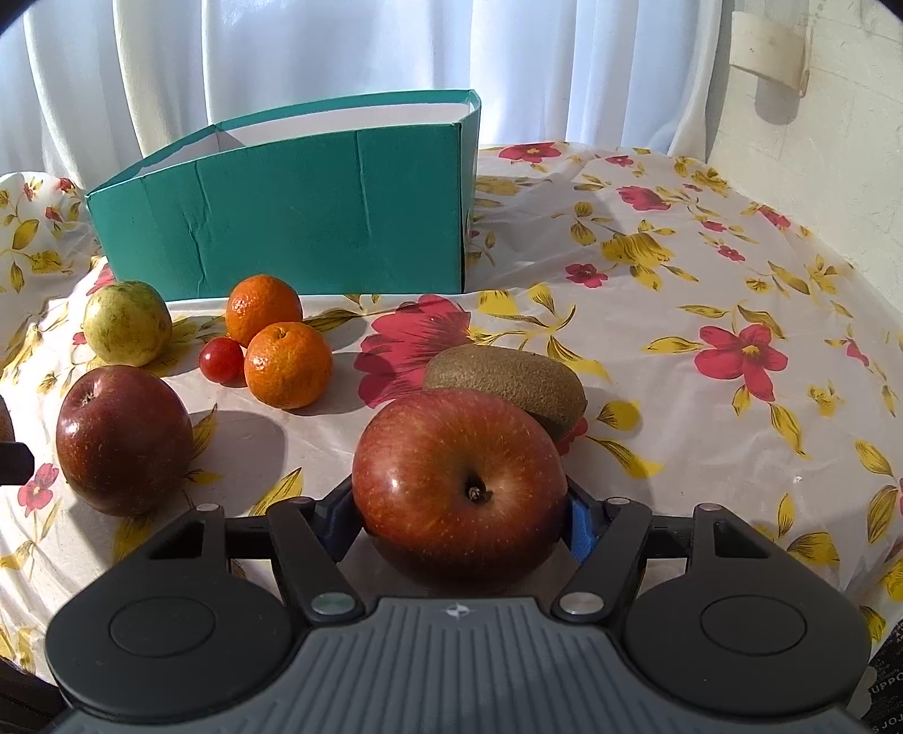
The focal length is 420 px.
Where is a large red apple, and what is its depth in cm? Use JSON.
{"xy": [459, 483], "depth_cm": 10.1}
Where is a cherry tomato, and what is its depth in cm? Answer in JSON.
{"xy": [220, 360], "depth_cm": 20.2}
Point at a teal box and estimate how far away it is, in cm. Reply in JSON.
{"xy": [349, 195], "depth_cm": 21.1}
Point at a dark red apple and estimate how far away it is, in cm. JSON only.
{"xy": [123, 427], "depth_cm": 12.9}
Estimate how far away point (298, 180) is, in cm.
20.4
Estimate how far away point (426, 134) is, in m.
0.187
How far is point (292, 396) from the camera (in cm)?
18.3
